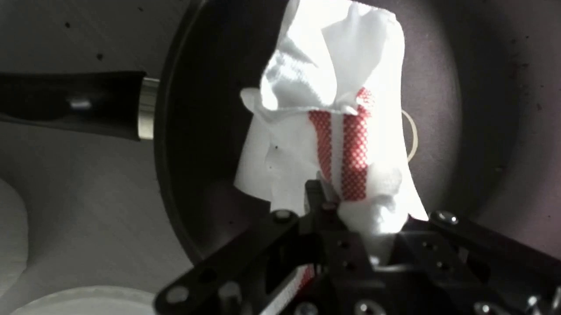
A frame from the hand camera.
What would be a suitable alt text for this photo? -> A robot gripper holds a white cloth with red stripes over a dark frying pan.
Which one is farther, camera-wise: the spot at (492, 162) or the shiny metal collar at pixel (147, 109)? Answer in JSON. -> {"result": "spot at (492, 162)"}
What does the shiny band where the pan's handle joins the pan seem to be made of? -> It seems to be made of metal.
Using depth, how far is the spot at (155, 281) from the shiny metal collar at pixel (147, 109)? I need it in centimetres. Answer in JSON. -> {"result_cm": 16.4}
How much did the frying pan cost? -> The photo can't tell us what the pan cost.
